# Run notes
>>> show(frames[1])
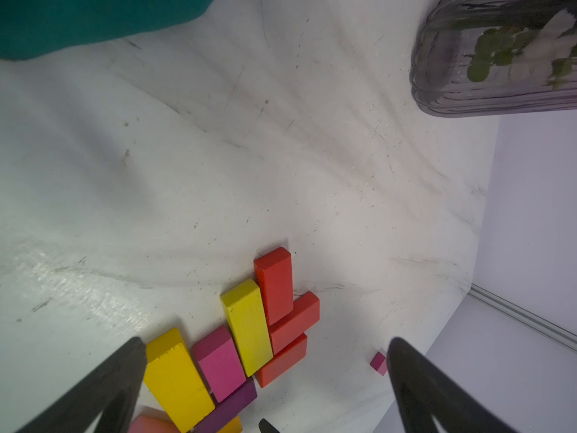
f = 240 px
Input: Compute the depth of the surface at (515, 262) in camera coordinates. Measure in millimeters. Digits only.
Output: 676
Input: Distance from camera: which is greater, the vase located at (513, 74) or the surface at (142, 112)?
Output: vase located at (513, 74)
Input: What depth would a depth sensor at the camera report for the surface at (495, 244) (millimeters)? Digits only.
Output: 675
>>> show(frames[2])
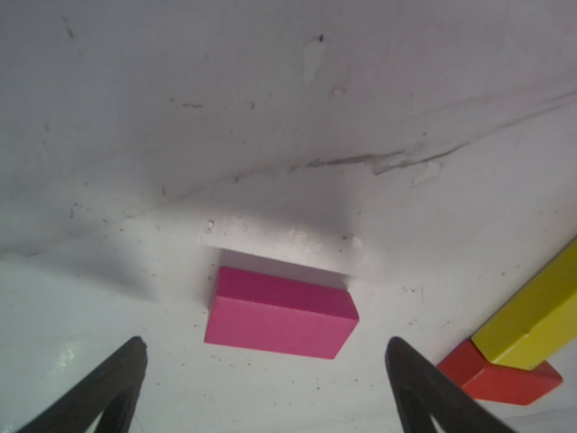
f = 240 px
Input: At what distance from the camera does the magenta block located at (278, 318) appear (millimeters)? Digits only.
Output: 97
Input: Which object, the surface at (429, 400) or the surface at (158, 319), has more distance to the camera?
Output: surface at (158, 319)
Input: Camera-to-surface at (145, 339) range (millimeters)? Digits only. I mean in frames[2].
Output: 115
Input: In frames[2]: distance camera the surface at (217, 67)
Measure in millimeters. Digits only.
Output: 66
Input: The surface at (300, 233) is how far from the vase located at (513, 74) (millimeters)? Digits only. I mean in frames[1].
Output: 192
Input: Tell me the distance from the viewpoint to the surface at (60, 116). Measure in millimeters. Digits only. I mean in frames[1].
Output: 96
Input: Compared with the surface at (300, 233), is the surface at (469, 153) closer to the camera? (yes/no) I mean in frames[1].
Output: No.
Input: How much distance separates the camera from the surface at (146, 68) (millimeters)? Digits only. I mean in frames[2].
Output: 63
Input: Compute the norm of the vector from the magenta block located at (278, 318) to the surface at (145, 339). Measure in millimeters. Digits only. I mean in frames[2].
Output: 71
